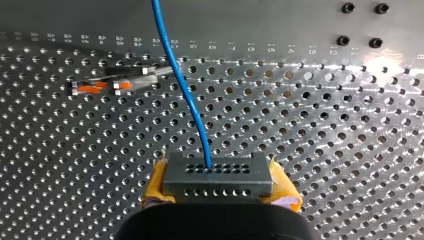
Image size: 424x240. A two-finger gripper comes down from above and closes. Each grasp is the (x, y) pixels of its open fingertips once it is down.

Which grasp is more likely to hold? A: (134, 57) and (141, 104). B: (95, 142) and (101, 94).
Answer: A

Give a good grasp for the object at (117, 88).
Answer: [[115, 57], [119, 104]]

